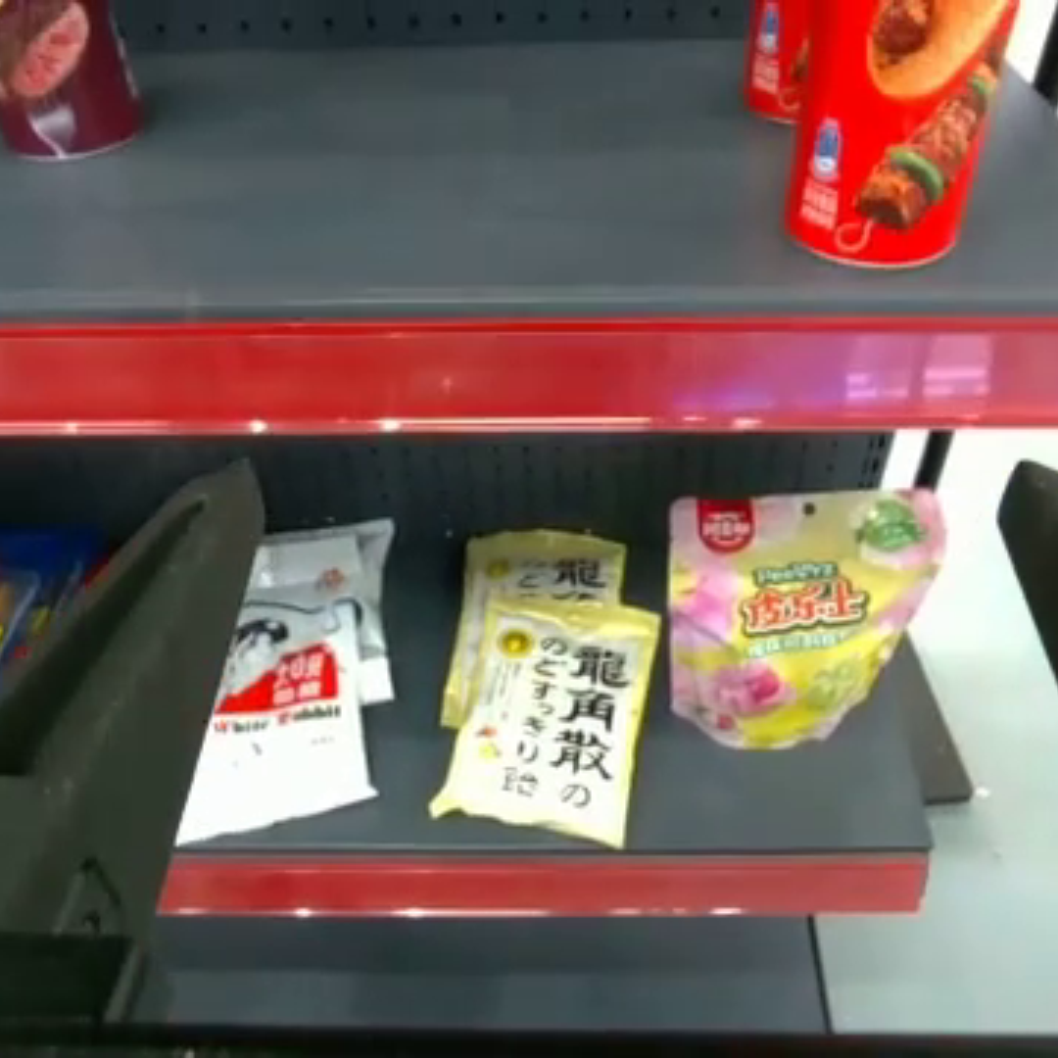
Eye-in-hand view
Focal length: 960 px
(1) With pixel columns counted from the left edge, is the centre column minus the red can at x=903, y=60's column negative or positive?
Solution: Negative
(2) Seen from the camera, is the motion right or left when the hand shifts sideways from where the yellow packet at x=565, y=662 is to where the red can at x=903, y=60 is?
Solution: Right
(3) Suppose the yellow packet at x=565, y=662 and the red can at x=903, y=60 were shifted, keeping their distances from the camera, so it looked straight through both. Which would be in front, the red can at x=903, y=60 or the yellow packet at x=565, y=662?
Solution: The red can
